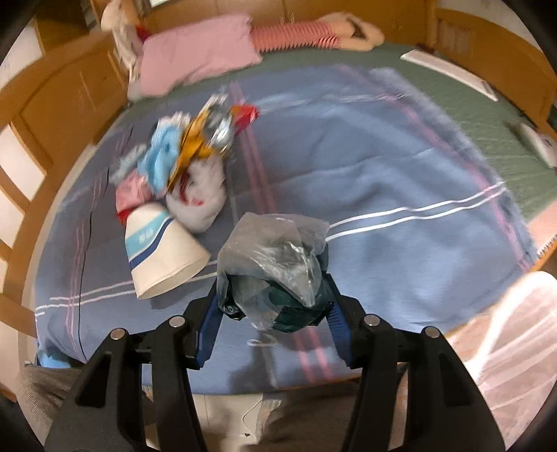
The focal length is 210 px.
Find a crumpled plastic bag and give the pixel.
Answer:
(275, 264)

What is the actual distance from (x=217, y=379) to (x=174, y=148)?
0.243 metres

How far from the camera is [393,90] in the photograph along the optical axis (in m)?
0.389

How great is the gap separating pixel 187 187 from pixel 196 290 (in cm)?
10.7

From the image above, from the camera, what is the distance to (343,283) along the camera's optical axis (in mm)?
184

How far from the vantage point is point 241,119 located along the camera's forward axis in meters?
0.342

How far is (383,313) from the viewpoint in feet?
0.528

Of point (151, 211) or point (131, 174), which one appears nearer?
point (151, 211)

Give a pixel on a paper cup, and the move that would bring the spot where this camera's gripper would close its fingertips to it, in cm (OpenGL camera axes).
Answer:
(164, 250), offset (-11.1, 1.2, -6.1)

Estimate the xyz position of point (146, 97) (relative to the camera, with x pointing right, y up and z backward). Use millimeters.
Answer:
(-547, 543, -664)

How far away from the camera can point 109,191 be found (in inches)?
12.99

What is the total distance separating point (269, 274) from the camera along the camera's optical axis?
3.51 inches

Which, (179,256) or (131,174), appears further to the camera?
(131,174)

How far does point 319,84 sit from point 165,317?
54.4cm

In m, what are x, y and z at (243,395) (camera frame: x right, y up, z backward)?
(-0.029, -0.151, -0.146)

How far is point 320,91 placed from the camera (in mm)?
403

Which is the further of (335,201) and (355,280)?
(335,201)

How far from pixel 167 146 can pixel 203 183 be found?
71 millimetres

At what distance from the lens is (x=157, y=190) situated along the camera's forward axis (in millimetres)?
203
